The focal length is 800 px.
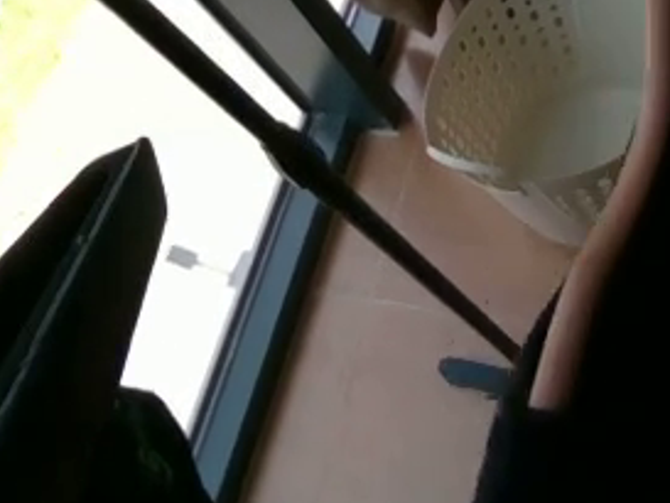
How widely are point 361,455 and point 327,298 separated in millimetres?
314

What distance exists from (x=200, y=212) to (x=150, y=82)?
0.900ft

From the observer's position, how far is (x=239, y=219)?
5.478 feet

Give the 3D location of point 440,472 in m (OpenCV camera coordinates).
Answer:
(0.172, 0.351, 1.293)

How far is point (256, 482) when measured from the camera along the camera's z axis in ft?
4.830

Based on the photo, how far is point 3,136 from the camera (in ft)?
4.212

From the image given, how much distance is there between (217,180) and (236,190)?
58 mm

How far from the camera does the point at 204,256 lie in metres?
1.604

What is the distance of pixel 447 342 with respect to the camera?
4.521 feet

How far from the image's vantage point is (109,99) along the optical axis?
1.400 metres

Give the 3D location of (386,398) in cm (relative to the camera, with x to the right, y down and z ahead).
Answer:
(9.3, 25.2, 139.7)

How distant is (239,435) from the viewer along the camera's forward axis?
4.861 feet

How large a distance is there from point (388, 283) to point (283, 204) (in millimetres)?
302

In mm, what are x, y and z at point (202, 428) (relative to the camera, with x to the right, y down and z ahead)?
(-239, 324, 1530)

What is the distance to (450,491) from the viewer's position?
50.08 inches

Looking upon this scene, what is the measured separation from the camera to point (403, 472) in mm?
1327
